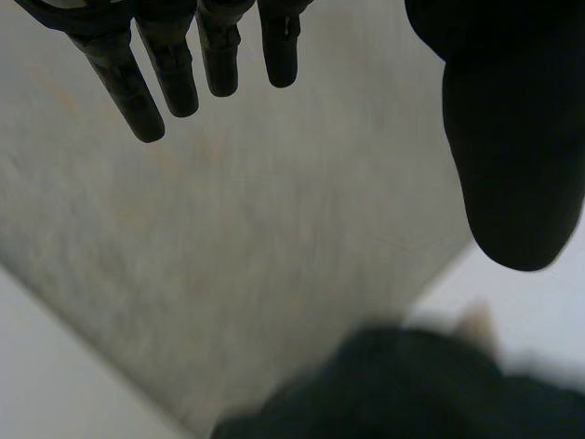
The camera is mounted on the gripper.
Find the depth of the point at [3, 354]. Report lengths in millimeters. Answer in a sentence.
Along the camera's viewing axis, the point at [3, 354] is 423 mm out.
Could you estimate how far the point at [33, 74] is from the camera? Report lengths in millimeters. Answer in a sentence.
The point at [33, 74] lies at roughly 499 mm from the camera.
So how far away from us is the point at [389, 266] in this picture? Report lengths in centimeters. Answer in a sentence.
The z-distance from the camera to the point at [389, 266] is 58.9 cm.
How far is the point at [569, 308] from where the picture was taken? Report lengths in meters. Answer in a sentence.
In camera coordinates, the point at [569, 308] has a depth of 0.400 m.
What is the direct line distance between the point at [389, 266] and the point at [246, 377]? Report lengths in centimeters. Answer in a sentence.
The distance of the point at [389, 266] from the point at [246, 377] is about 28.3 cm.
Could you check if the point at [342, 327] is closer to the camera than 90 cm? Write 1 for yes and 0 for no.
1
